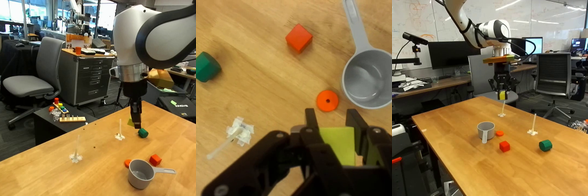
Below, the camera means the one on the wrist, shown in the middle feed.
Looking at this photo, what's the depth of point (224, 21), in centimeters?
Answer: It's roughly 36.1 centimeters from the lens.
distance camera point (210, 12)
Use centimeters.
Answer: Estimated at 36.2 centimeters.
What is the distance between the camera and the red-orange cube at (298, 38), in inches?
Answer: Close to 12.7 inches.
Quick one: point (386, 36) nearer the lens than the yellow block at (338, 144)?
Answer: no
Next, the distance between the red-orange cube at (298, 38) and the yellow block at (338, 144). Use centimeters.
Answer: 22.3 centimeters or so.
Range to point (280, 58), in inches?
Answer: It's roughly 14.0 inches from the lens.
